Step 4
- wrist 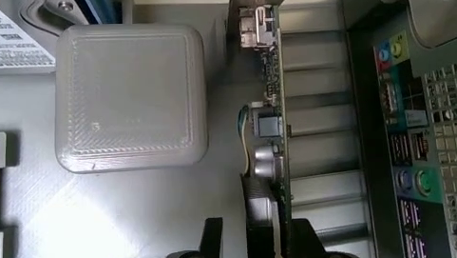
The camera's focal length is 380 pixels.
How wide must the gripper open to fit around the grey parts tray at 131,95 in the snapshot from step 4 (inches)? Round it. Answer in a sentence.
It measures about 1 in.
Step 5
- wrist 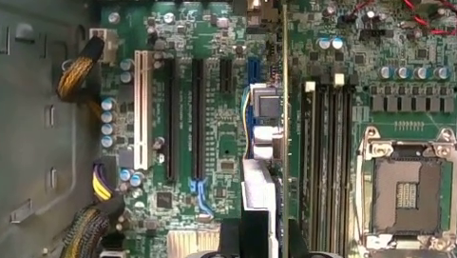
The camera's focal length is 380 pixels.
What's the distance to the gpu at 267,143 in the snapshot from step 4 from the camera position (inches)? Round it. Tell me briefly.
About 5 in.
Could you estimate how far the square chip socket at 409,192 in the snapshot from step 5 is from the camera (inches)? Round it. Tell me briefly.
Roughly 11 in.
